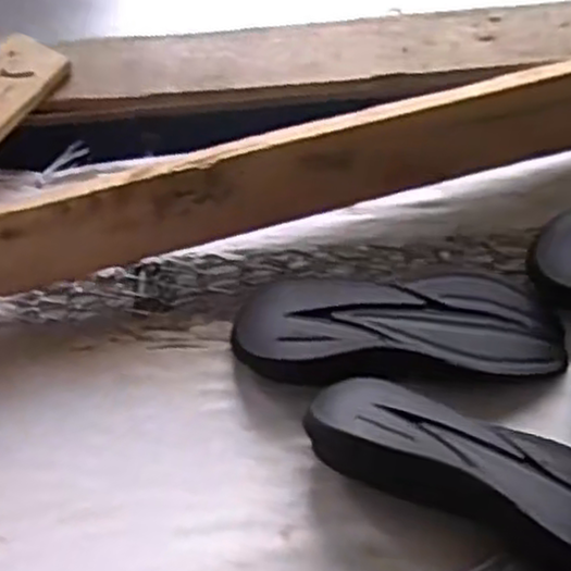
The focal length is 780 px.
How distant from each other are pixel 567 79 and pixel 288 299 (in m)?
0.30

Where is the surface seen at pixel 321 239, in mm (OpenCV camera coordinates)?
(33, -41, 782)

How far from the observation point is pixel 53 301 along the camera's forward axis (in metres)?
0.75

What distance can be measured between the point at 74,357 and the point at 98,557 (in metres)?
0.18

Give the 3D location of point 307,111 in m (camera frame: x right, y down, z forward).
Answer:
(0.019, -0.176, 0.856)

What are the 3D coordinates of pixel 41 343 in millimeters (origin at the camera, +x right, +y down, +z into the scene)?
(-224, 52, 701)

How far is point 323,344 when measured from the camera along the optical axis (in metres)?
0.68

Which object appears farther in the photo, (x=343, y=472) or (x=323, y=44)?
(x=323, y=44)

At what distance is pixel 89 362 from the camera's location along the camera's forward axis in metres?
0.70

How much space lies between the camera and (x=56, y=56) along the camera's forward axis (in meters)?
0.81

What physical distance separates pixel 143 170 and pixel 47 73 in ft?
0.63

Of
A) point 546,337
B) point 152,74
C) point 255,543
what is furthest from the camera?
point 152,74

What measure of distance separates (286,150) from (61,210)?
0.20m

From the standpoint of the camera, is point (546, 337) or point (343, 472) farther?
point (546, 337)

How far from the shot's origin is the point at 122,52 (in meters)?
0.82

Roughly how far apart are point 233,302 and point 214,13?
38.2cm

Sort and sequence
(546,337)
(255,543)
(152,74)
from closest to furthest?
(255,543), (546,337), (152,74)

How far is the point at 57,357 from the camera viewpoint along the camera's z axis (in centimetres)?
69.8

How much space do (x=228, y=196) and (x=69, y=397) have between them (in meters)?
0.23

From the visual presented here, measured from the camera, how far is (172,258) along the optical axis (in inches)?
30.11

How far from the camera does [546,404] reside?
2.326ft

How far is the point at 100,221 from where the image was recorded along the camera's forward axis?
0.69 m
